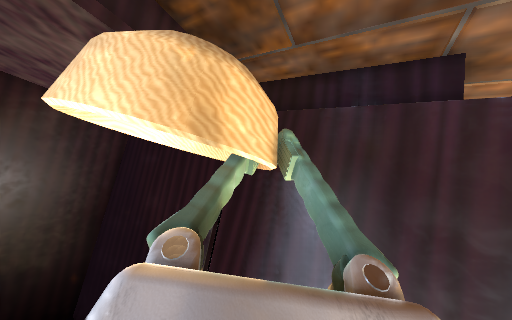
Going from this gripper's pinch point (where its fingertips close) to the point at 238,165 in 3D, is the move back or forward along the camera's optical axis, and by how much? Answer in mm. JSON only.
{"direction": "back", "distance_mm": 54}

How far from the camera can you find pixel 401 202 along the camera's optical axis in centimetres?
23.9

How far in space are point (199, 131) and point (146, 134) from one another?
165mm

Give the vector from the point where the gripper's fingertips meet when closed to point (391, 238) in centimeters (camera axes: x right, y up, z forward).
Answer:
(16.3, -12.1, 6.1)

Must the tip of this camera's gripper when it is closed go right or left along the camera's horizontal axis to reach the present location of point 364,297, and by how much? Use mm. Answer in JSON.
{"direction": "right", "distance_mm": 18}

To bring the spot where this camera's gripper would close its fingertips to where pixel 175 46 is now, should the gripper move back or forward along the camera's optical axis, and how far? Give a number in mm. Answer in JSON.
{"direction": "back", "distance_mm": 79}

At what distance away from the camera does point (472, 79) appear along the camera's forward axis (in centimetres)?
32.7

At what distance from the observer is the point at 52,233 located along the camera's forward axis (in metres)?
0.547

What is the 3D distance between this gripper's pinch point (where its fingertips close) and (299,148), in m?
0.034

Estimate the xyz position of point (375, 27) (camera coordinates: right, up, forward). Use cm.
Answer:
(18.1, 20.1, 27.2)

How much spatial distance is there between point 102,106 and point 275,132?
0.109 meters

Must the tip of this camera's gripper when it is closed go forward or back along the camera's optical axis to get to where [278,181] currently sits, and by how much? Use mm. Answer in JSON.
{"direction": "forward", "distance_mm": 165}

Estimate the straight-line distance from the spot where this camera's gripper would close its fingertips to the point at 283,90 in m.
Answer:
0.302

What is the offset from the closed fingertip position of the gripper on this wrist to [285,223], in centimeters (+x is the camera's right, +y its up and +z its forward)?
(3.7, -12.9, 14.0)

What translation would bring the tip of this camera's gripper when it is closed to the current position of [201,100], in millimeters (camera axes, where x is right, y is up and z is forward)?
(-44, 14, -81)

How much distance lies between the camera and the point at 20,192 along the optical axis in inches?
19.22

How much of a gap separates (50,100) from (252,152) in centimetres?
11.0

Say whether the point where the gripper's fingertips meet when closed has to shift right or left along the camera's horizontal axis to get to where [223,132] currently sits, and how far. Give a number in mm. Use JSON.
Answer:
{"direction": "left", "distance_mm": 33}

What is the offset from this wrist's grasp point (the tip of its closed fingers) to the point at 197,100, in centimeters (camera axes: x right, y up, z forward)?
(-4.6, 1.4, -8.2)

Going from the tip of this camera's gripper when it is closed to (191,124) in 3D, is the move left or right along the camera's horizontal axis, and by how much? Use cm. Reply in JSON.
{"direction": "left", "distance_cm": 4.7}
